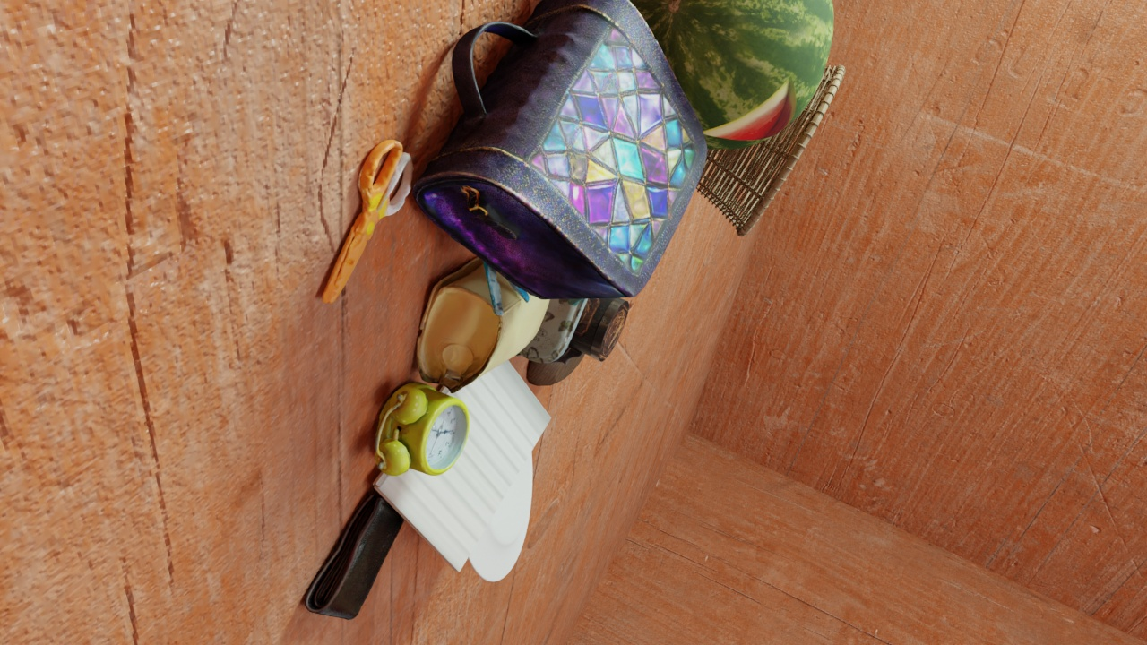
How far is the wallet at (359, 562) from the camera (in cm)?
81.1
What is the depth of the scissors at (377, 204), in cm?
59.1
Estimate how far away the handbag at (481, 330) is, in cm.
78.4
